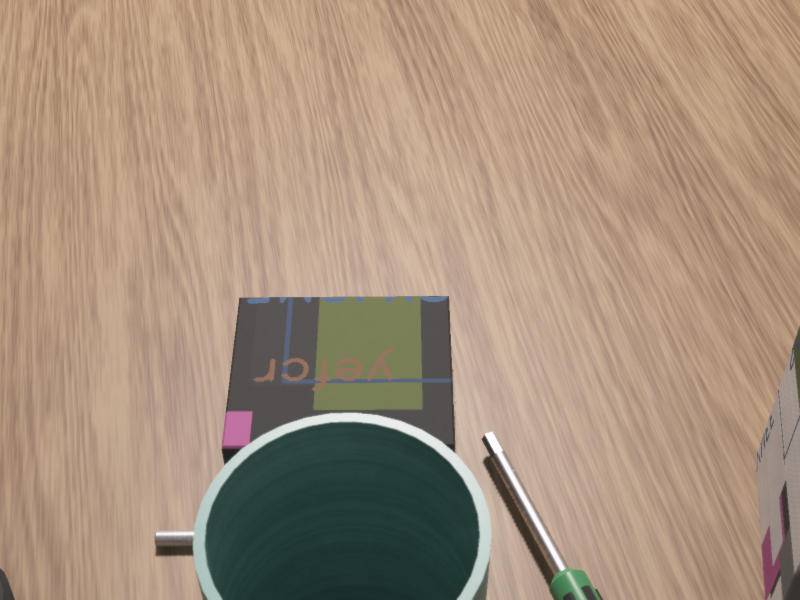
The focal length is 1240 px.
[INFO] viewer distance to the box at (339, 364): 47.0 cm
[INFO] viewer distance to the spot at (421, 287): 53.6 cm
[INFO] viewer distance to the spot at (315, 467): 36.2 cm
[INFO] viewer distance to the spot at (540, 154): 59.7 cm
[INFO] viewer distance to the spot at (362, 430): 35.1 cm
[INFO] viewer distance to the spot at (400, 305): 49.1 cm
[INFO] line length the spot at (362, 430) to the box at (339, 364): 12.0 cm
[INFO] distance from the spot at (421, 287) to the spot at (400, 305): 4.6 cm
